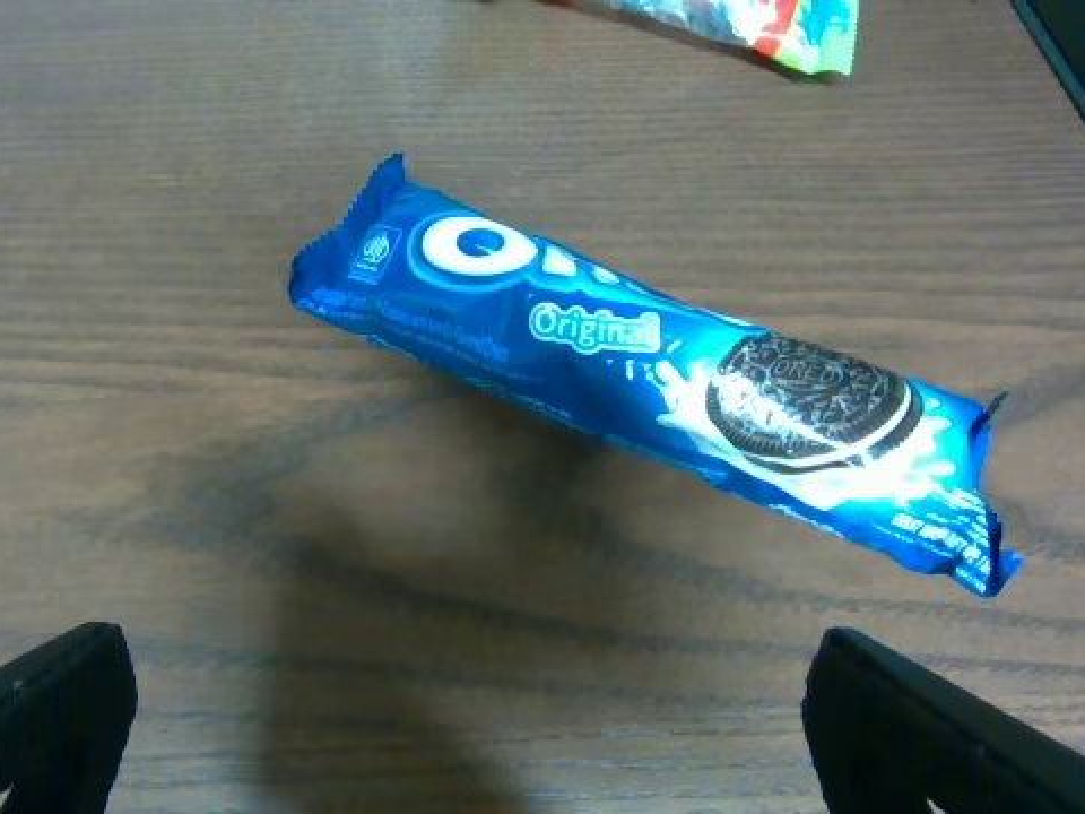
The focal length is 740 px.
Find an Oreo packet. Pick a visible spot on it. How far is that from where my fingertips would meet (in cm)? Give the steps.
Where the fingertips would meet: at (455, 668), depth: about 9.5 cm
Oreo packet: at (814, 433), depth: about 16.7 cm
Ahead = object depth - fingertip depth = 16.7 - 9.5 = 7.2 cm
Right of the fingertips: about 8.1 cm
Down from the fingertips: about -2.8 cm
Straight-line distance = sqrt(ahead^2 + right^2 + down^2) = sqrt(7.2^2 + 8.1^2 + (-2.8)^2) = 11.2 cm
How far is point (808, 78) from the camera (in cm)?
25.8
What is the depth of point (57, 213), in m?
0.24
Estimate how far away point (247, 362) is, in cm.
22.0
